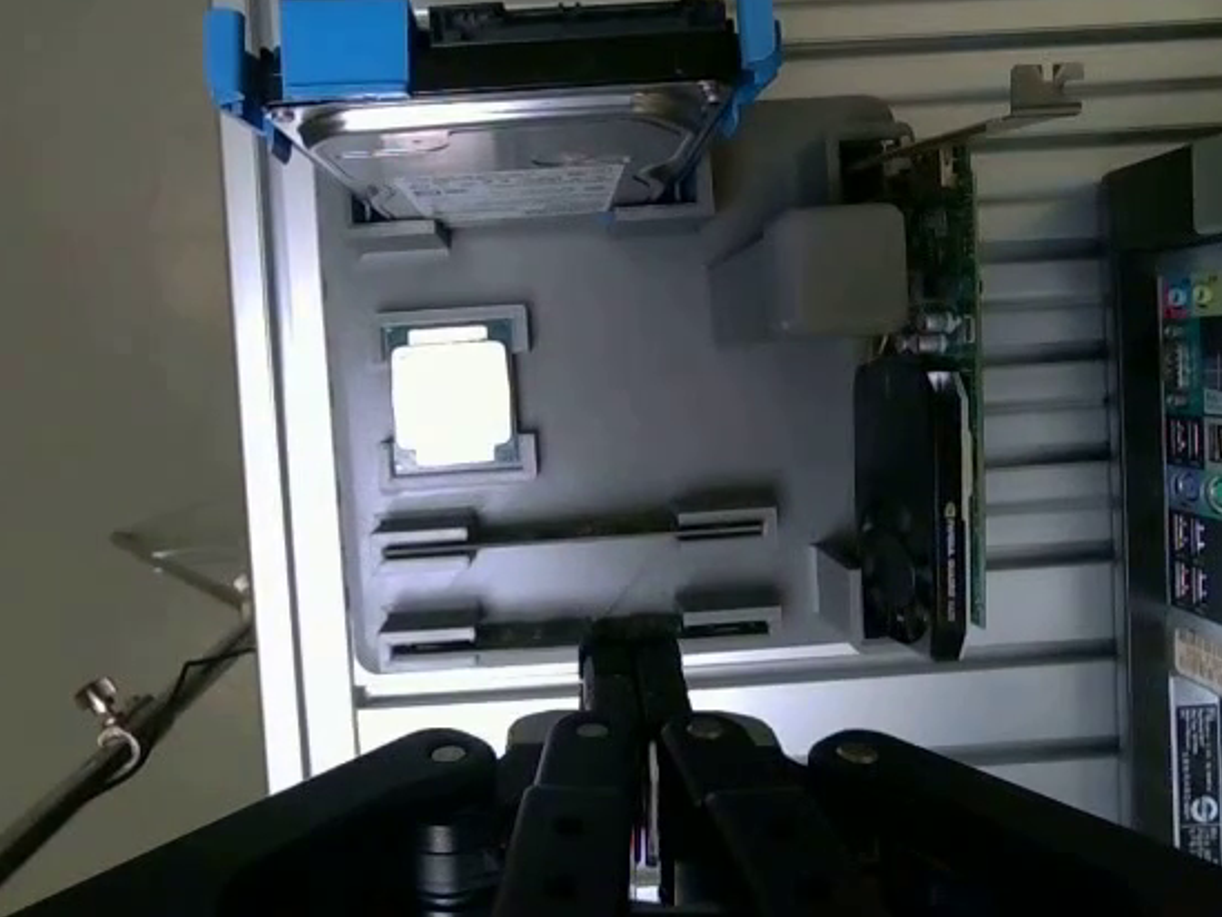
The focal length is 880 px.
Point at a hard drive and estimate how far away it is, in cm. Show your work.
Pixel: (481, 112)
Endpoints: (242, 117), (753, 96)
Apparent size = sqrt((753 - 242)^2 + (117 - 96)^2) = 511 px
Real size ≈ 11.3 cm
Depth = focal length * real size / apparent size = 880 * 11.3 / 511 = 19.5 cm
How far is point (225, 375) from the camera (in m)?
1.188
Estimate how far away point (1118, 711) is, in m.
0.338
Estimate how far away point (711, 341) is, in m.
0.329
